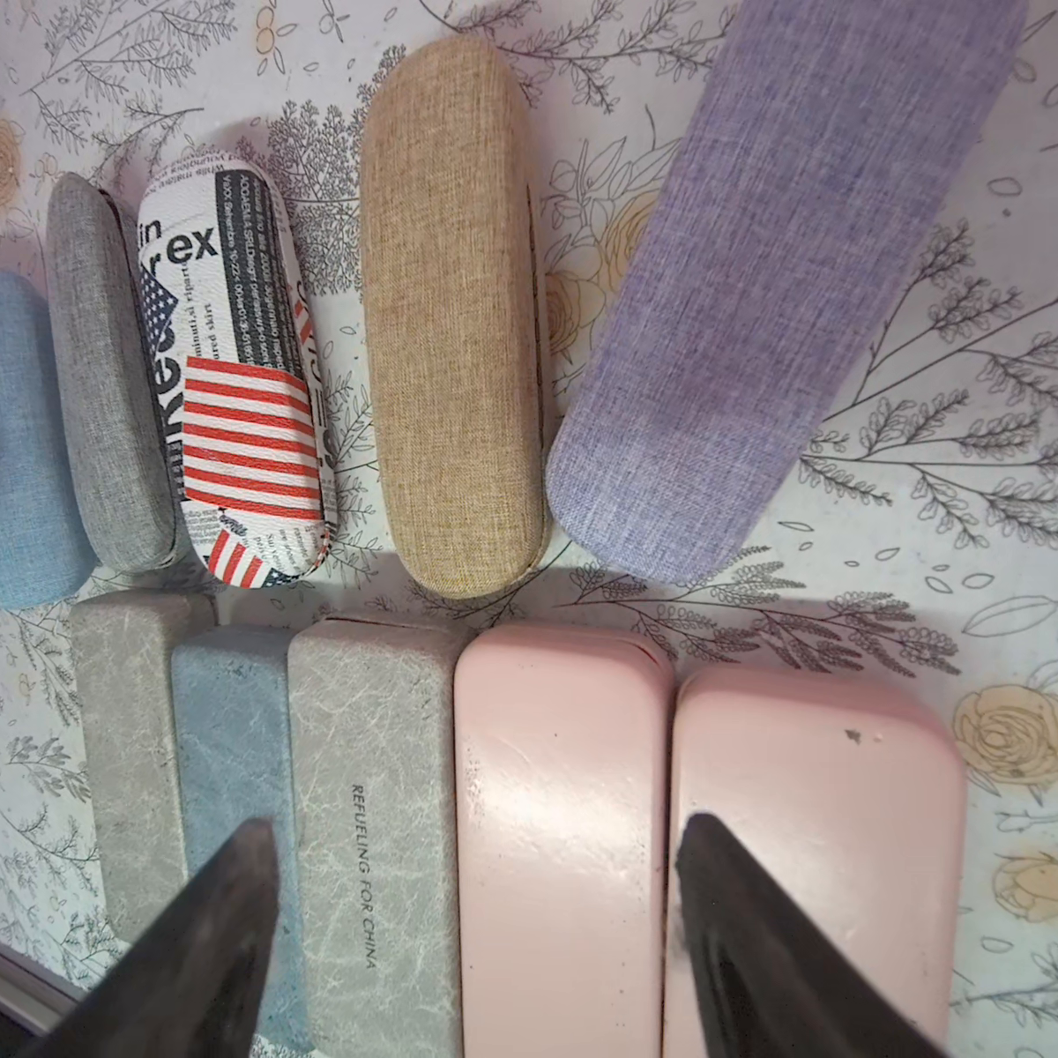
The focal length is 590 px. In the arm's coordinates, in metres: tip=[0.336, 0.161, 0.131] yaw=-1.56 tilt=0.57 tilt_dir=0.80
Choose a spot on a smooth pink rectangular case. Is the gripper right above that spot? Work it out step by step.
Smooth pink rectangular case: pixel (564, 696)
Where the gripper would land: (607, 679)
Error right in the image ~ -0.013 m
Error up in the image ~ -0.007 m
Image right, in the arm's axes = (cos(yaw), sin(yaw)) = (cos(-1.56), sin(-1.56)) = (0.011, -1.000)
Image up, in the arm's axes = (-sin(yaw), cos(yaw)) = (1.000, 0.011)
Move = error right * image right + error up * image up = -0.013 * (0.011, -1.000) + (-0.007) * (1.000, 0.011) = (-0.007, 0.013) m
New position = tip + move = (0.336, 0.161) + (-0.007, 0.013) = (0.329, 0.174) m
Distance to move = sqrt((-0.007)**2 + 0.013**2) = 0.015 m
Lined up (within 0.02 m)? 0.015 < 0.02, so yes
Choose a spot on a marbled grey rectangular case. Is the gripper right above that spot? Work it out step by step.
Marbled grey rectangular case: pixel (376, 663)
Where the gripper would land: (607, 679)
Error right in the image ~ -0.079 m
Error up in the image ~ -0.004 m
Image right, in the arm's axes = (cos(yaw), sin(yaw)) = (cos(-1.56), sin(-1.56)) = (0.011, -1.000)
Image up, in the arm's axes = (-sin(yaw), cos(yaw)) = (1.000, 0.011)
Move = error right * image right + error up * image up = -0.079 * (0.011, -1.000) + (-0.004) * (1.000, 0.011) = (-0.005, 0.079) m
New position = tip + move = (0.336, 0.161) + (-0.005, 0.079) = (0.331, 0.240) m
Distance to move = sqrt((-0.005)**2 + 0.079**2) = 0.079 m
Lined up (within 0.02 m)? 0.079 >= 0.02, so no
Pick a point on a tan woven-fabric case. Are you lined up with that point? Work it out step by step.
Tan woven-fabric case: pixel (446, 196)
Where the gripper would land: (607, 679)
Error right in the image ~ -0.050 m
Error up in the image ~ 0.138 m
Image right, in the arm's axes = (cos(yaw), sin(yaw)) = (cos(-1.56), sin(-1.56)) = (0.011, -1.000)
Image up, in the arm's axes = (-sin(yaw), cos(yaw)) = (1.000, 0.011)
Move = error right * image right + error up * image up = -0.050 * (0.011, -1.000) + 0.138 * (1.000, 0.011) = (0.137, 0.052) m
New position = tip + move = (0.336, 0.161) + (0.137, 0.052) = (0.473, 0.213) m
Distance to move = sqrt(0.137**2 + 0.052**2) = 0.147 m
Lined up (within 0.02 m)? 0.147 >= 0.02, so no
